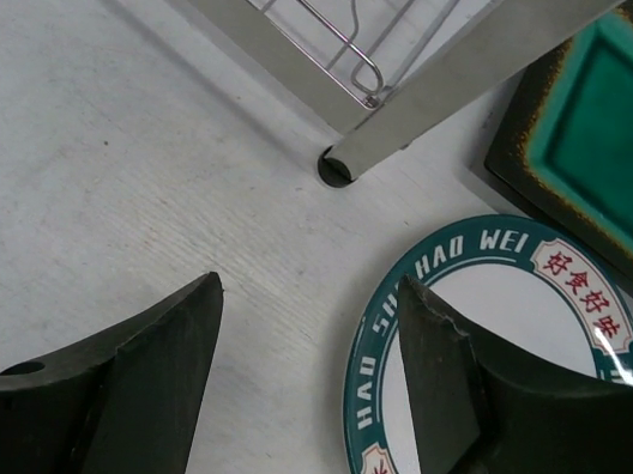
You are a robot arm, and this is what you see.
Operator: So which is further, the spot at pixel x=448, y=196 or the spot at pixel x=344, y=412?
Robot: the spot at pixel x=448, y=196
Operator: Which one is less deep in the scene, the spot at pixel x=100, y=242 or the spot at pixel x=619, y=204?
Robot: the spot at pixel x=100, y=242
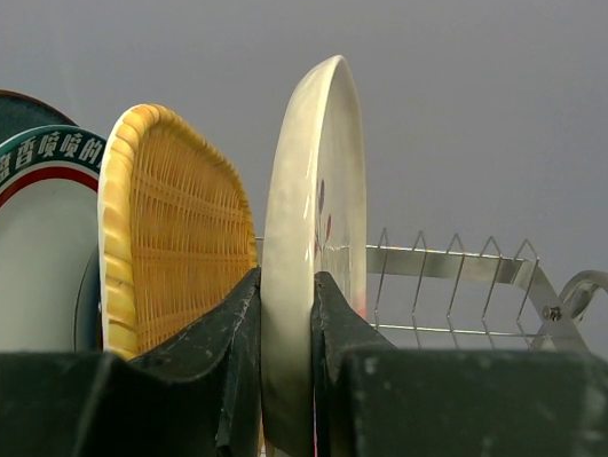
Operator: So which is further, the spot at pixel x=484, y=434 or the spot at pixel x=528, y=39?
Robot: the spot at pixel x=528, y=39
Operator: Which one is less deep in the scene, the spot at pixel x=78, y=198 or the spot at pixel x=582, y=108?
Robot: the spot at pixel x=78, y=198
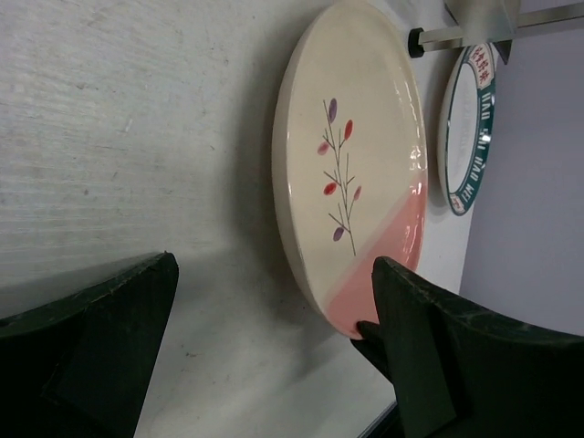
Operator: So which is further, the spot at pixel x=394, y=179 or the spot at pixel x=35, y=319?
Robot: the spot at pixel x=394, y=179
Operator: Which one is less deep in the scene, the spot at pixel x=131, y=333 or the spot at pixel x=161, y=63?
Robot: the spot at pixel x=131, y=333
